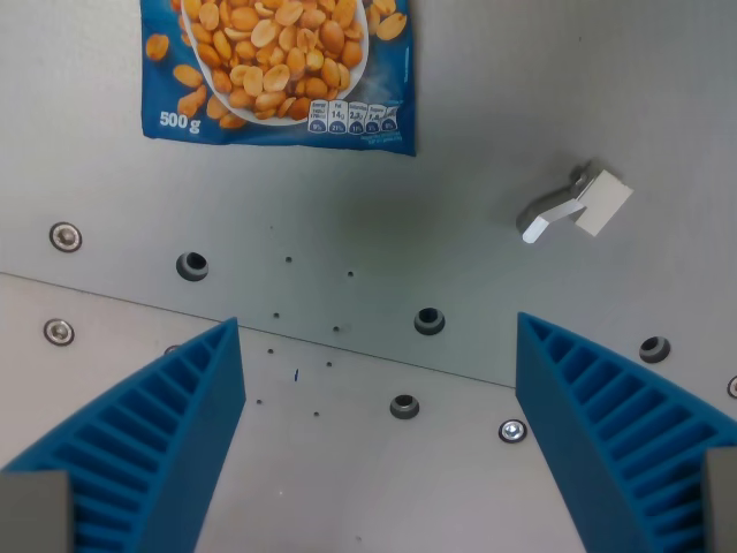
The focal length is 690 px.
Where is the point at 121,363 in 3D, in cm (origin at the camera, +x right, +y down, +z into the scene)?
(-15.2, 4.8, 42.3)

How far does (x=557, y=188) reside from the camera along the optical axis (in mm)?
372

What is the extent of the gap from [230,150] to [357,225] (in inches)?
3.08

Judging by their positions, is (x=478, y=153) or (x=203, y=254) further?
(x=203, y=254)

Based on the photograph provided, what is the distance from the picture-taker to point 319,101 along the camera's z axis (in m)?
0.33

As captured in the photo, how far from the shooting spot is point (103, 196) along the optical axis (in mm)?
381

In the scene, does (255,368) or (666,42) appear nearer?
(666,42)

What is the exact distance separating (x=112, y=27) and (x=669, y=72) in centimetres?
27.5

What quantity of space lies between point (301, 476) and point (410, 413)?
8.6 cm

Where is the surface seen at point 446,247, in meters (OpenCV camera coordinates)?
(0.041, -0.021, 0.388)

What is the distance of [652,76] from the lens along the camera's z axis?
0.35 metres

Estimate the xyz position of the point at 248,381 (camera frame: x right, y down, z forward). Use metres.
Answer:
(-0.076, 0.060, 0.425)

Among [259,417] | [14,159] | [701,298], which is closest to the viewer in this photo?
[14,159]

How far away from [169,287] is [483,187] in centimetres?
18.6

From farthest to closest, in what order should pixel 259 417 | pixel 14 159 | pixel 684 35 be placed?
1. pixel 259 417
2. pixel 14 159
3. pixel 684 35

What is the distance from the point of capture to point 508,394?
42.8 centimetres

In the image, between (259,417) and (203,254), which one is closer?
(203,254)

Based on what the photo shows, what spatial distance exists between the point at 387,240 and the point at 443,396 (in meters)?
0.11

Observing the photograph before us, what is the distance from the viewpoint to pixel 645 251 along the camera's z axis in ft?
1.27

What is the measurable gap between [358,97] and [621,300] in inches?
7.51

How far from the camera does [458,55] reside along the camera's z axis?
0.34 meters

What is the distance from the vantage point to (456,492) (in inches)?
18.13

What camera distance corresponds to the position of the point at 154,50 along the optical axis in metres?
0.34
